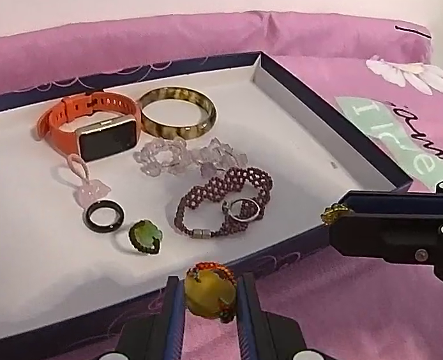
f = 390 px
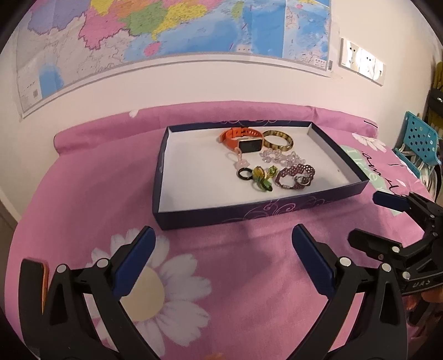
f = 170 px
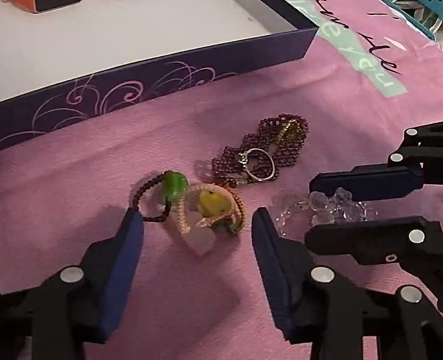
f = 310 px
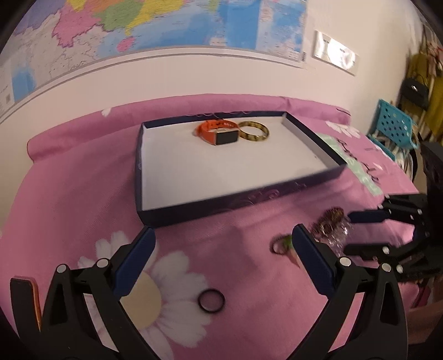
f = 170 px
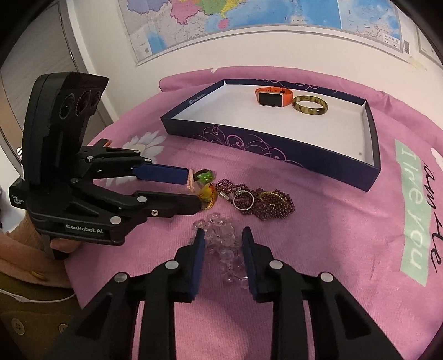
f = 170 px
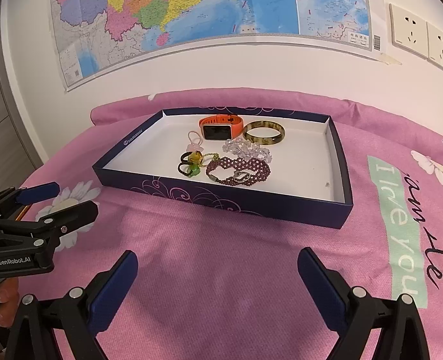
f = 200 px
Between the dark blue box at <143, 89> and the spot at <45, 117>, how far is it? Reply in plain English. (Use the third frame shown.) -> About 5.4 centimeters, straight-line.
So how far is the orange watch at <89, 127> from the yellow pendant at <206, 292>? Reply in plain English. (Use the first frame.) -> Straight line: 15.6 centimeters.
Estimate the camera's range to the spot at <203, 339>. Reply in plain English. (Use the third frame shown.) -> Estimated at 11.0 centimeters.
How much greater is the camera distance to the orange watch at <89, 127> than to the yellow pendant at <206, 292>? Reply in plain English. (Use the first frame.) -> I'd say 11.6 centimeters.
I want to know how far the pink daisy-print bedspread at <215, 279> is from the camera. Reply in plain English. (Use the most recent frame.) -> It's 13.1 centimeters away.
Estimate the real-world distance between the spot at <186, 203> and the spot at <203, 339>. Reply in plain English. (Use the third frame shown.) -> Approximately 5.8 centimeters.
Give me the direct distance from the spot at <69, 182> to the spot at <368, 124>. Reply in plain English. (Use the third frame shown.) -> About 20.0 centimeters apart.
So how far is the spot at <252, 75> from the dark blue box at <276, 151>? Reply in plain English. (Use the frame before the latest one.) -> I'd say 29.4 centimeters.
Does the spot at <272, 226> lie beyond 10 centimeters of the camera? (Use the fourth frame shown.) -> Yes.
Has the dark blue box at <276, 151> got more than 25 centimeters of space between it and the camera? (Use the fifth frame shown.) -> No.
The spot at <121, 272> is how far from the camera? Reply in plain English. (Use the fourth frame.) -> Maybe 6.1 centimeters.
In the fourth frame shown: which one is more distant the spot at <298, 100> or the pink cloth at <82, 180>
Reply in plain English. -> I'd go with the spot at <298, 100>.
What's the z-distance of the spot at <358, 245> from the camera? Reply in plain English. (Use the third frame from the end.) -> It's about 11.9 centimeters away.
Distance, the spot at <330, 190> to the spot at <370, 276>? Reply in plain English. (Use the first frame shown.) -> They're about 7.2 centimeters apart.
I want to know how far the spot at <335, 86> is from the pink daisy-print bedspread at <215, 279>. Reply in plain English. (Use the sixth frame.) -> About 36.1 centimeters apart.
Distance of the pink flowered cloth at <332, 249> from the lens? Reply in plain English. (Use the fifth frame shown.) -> 10.3 centimeters, roughly.
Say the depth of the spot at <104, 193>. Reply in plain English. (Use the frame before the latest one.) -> 9.4 centimeters or so.
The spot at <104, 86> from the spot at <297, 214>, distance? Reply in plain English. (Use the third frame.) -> Roughly 11.3 centimeters in a straight line.
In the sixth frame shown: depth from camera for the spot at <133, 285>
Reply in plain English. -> Looks like 13.0 centimeters.
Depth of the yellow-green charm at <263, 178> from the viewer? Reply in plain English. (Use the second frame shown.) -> I'd say 21.5 centimeters.
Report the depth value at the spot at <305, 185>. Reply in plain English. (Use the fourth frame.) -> About 20.4 centimeters.
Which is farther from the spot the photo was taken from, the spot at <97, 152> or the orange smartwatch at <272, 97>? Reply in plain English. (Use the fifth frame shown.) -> I think the orange smartwatch at <272, 97>.
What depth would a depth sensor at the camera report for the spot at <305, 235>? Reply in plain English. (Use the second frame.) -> I'd estimate 9.1 centimeters.
